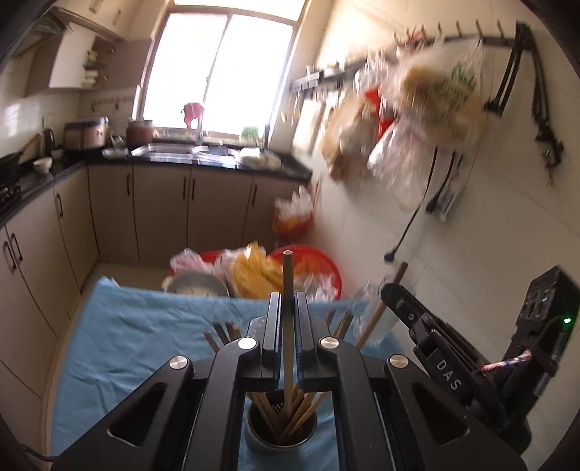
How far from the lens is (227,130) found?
1.615m

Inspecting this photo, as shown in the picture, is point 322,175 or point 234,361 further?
point 322,175

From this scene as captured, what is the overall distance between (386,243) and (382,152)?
12.18 inches

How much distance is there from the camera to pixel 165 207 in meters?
1.202

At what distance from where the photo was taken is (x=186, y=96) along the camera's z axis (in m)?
1.375

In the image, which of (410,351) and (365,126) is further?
(365,126)

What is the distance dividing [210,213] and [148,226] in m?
0.437

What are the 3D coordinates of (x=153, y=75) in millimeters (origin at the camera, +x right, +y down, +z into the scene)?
(-1097, -1347, 1173)

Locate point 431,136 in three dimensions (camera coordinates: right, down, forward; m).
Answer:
(0.330, -0.243, 0.396)

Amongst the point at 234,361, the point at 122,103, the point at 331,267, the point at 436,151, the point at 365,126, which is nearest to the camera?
the point at 234,361

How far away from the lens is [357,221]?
0.865 m

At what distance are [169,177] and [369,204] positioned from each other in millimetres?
1063

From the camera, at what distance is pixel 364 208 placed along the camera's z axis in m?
0.830

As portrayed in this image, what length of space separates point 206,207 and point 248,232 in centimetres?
32.0

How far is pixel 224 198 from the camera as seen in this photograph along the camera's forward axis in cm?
127.6

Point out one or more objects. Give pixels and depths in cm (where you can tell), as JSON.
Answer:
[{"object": "upright chopstick", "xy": [288, 326]}, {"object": "cup", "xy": [281, 431], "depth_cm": 19.6}]

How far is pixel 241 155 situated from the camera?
4.280 feet

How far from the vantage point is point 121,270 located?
1.247 m
